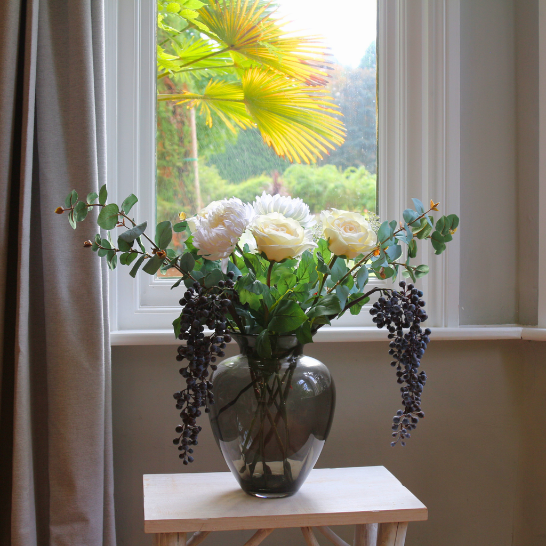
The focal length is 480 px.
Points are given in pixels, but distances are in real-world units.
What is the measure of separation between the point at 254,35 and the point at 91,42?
0.50 m

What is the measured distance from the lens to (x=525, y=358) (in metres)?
1.37

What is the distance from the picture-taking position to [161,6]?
1.38 m

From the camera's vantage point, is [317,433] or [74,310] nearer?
[317,433]

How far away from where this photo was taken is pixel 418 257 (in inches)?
53.8

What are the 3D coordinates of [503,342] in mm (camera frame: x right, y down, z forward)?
(663, 200, 1378)

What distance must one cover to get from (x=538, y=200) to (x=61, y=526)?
1449mm

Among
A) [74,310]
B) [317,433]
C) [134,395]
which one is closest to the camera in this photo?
[317,433]

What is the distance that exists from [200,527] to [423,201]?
1.02m

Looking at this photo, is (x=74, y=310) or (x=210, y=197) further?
(x=210, y=197)

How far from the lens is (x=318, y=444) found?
880 millimetres

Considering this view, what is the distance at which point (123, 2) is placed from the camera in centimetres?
133

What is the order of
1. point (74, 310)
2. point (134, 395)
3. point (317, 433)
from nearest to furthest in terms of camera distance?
point (317, 433), point (74, 310), point (134, 395)

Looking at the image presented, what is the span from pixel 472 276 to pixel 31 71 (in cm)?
125

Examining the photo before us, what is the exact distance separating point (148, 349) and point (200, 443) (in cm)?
29

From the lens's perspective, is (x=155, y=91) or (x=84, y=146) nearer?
(x=84, y=146)

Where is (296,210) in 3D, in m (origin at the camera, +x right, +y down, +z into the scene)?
(0.04, -0.11, 0.82)

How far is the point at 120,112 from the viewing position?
1.32 metres

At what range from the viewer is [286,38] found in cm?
141

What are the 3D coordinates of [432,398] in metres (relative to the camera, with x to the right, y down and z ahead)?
(0.45, 0.35, 1.36)

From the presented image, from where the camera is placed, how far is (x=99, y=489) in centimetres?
107

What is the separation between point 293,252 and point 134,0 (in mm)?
1021

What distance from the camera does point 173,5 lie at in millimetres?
1355
